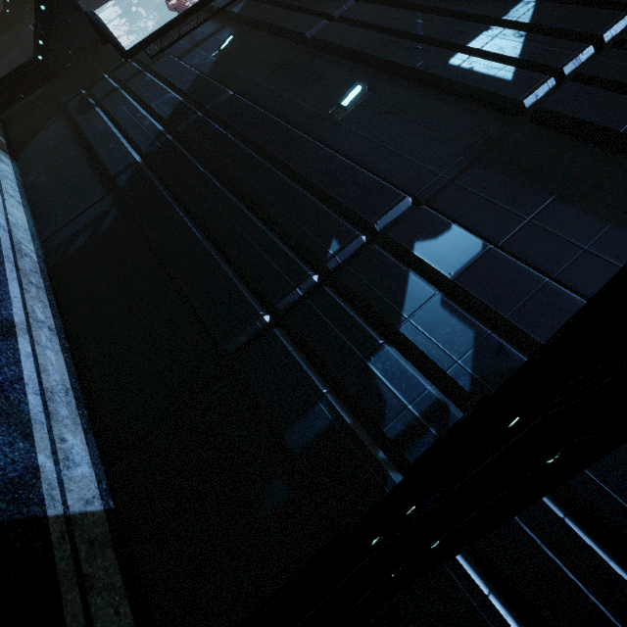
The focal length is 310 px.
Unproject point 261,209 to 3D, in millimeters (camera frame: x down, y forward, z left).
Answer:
(-1853, 5566, 931)

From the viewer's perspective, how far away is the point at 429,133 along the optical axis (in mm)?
5527

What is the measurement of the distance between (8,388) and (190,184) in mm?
4546

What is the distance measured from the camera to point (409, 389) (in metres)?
3.52

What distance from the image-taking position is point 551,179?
4465 mm

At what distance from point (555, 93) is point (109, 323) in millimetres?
8253

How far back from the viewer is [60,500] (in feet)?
11.6

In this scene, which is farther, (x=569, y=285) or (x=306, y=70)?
(x=306, y=70)

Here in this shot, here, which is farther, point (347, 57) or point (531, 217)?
point (347, 57)

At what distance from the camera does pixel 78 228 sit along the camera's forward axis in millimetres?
7203

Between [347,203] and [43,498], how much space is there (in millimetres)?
5371

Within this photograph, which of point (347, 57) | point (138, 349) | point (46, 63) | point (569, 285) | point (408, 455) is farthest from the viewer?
point (46, 63)

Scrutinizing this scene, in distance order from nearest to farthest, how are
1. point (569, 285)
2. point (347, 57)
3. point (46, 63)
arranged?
point (569, 285) < point (347, 57) < point (46, 63)

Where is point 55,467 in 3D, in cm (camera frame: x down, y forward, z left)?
(185, 376, 309)

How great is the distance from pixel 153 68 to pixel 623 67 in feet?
37.9

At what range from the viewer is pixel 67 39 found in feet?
37.5

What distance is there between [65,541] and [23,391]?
2.03 metres

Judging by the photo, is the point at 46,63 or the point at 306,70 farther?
the point at 46,63

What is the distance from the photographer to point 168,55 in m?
9.88

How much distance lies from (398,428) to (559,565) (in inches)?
63.4

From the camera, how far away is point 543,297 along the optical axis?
3572 mm

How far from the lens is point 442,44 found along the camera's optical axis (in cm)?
632

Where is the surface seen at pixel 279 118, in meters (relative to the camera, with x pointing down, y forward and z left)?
(-4.39, 7.04, 0.76)
